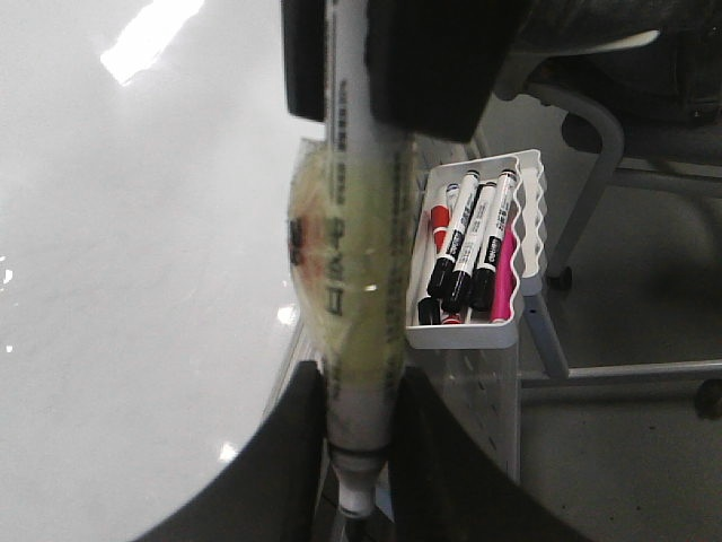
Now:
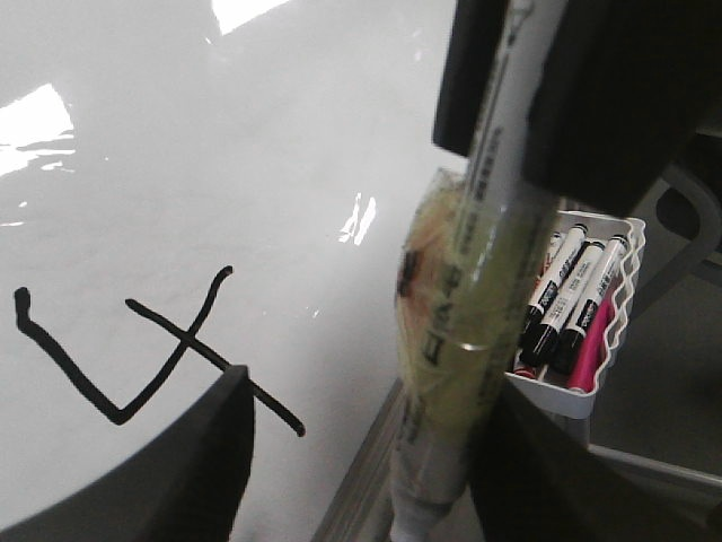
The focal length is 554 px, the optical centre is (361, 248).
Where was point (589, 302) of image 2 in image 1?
[491, 238]
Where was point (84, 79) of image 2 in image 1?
out of view
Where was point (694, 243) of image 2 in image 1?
[601, 155]
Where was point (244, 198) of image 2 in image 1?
[81, 240]
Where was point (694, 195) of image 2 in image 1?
[587, 113]
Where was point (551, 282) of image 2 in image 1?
[455, 232]
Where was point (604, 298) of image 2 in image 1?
[505, 231]
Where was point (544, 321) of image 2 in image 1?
[456, 268]
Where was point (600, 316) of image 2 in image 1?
[506, 248]
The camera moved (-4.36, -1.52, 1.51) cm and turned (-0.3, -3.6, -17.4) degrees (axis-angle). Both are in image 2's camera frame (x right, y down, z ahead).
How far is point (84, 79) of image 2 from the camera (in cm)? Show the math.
In image 1: out of view, so can't triangulate
Depth by eye ≈ 18.7 cm
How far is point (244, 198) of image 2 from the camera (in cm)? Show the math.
In image 1: (81, 240)
Lens distortion: small
Without the rotation = (81, 240) rotated by (0.3, 3.6, 17.4) degrees = (138, 162)
Shift in x = 138 - 244 = -106 px
Pixels from centre = 138 - 361 = -223 px
Depth = (focal length * move right - pixels from centre * move ahead) / shift = (554 * (-4.36) - (-223) * 1.51) / (-106) = (-2415.44 - (-336.73)) / (-106) = -2078.71 / (-106) = 19.6 cm
